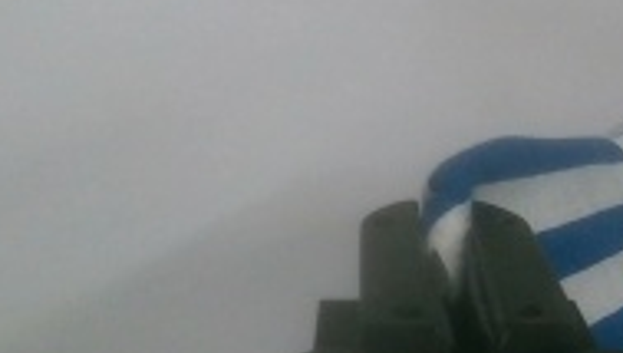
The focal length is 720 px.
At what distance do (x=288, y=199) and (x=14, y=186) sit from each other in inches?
2.66

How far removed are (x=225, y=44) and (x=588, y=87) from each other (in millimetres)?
131

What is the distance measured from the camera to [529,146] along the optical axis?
0.741 feet

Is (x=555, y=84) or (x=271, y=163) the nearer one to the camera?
(x=271, y=163)

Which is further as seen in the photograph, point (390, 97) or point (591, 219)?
point (390, 97)

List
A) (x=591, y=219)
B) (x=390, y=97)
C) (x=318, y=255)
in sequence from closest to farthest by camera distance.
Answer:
1. (x=318, y=255)
2. (x=591, y=219)
3. (x=390, y=97)

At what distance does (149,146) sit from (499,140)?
4.23 inches

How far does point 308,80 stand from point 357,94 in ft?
0.053

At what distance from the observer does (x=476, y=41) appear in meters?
0.264

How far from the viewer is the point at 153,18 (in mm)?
235

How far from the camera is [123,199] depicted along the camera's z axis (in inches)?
7.26

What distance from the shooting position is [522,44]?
0.269m

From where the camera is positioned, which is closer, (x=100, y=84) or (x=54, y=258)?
(x=54, y=258)

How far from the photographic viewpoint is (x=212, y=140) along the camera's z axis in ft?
0.671

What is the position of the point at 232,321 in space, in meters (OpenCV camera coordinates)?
(-0.018, 0.034, 0.166)

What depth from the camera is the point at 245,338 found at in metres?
0.164

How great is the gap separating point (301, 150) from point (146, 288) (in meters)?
0.063

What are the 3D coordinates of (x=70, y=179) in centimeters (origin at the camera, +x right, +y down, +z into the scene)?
(-6.0, 0.1, 18.6)

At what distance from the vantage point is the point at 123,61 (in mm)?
219

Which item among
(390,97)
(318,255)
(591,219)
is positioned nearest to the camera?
(318,255)

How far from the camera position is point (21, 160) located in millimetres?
187

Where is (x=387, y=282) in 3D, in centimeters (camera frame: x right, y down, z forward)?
(0.9, 1.3, 8.7)

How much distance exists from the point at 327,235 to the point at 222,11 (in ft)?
0.317
